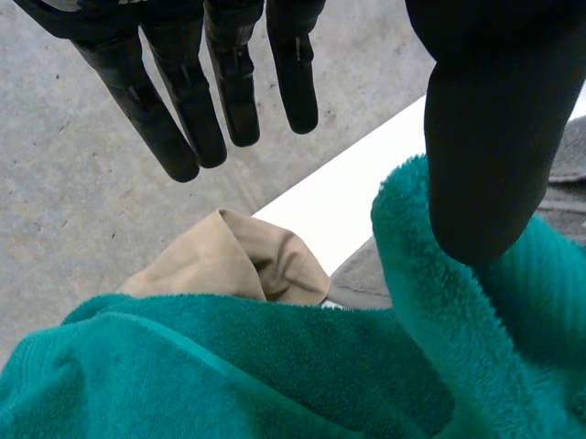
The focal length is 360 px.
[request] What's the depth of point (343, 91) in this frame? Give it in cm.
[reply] 67.0 cm
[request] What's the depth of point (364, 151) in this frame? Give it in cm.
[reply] 64.1 cm
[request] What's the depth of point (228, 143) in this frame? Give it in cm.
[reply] 59.5 cm
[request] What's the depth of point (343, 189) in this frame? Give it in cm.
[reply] 56.3 cm
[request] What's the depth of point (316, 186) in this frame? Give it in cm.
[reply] 61.8 cm
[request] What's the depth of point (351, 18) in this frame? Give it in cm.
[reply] 65.0 cm
